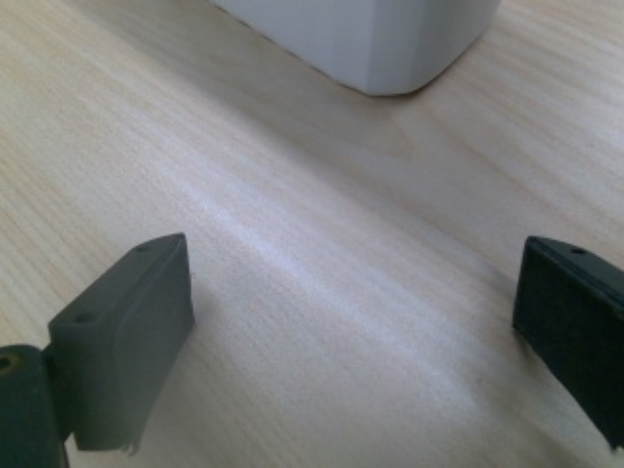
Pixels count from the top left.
the spot at column 410, row 57 distance to camera: 0.11 meters
farther from lens, the spot at column 238, row 379 or the spot at column 595, row 24: the spot at column 595, row 24
the spot at column 348, row 252 range from camera: 0.11 meters
